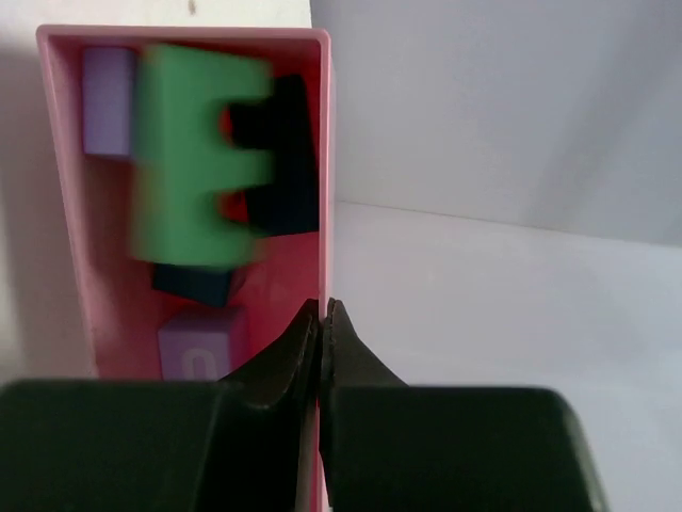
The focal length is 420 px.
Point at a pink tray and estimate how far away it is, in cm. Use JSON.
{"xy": [124, 312], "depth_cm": 14.0}
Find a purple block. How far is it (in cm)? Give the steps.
Position in the image: (108, 66)
Opposite edges: (109, 47), (109, 156)
Apparent size = 156 − 47 = 109 px
Physical size ≈ 2.8 cm
Distance = focal length × physical size / apparent size = 420 × 2.8 / 109 = 10.8 cm
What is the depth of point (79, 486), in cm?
2.9
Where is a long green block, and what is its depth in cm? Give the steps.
Position in the image: (188, 85)
Opposite edges: (200, 265), (206, 52)
Apparent size = √((206 − 200)² + (265 − 52)²) = 213 px
Physical size ≈ 5.7 cm
Distance = focal length × physical size / apparent size = 420 × 5.7 / 213 = 11.2 cm
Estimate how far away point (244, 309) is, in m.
0.172
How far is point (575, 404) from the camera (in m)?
0.534
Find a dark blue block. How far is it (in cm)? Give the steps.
Position in the image: (209, 287)
Opposite edges: (153, 281), (231, 289)
Apparent size = √((231 − 153)² + (289 − 281)²) = 78 px
Physical size ≈ 3.0 cm
Distance = focal length × physical size / apparent size = 420 × 3.0 / 78 = 16.2 cm
